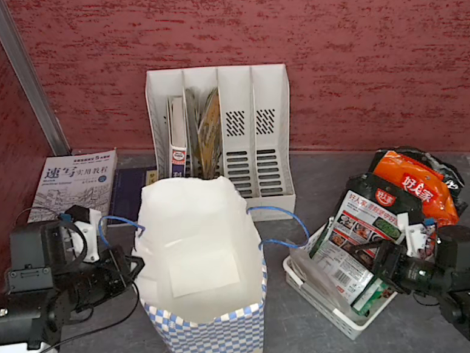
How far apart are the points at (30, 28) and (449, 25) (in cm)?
93.4
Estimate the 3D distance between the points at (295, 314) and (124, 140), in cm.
67.5
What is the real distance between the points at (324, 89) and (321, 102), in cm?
3.8
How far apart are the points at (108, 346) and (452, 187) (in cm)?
76.8
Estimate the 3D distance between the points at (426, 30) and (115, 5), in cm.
68.4
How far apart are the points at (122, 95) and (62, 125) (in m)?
0.218
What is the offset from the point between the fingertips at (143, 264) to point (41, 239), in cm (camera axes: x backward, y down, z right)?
19.4, -6.2, -7.5
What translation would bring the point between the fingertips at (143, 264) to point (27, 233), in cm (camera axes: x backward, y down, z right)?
20.2, -6.9, -8.8
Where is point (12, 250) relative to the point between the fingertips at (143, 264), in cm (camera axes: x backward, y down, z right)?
20.4, -4.9, -10.5
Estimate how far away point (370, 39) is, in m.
1.000
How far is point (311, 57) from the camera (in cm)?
103.4
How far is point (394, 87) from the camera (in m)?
1.110
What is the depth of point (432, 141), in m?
1.275
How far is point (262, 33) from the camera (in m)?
0.984
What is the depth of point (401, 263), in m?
0.774
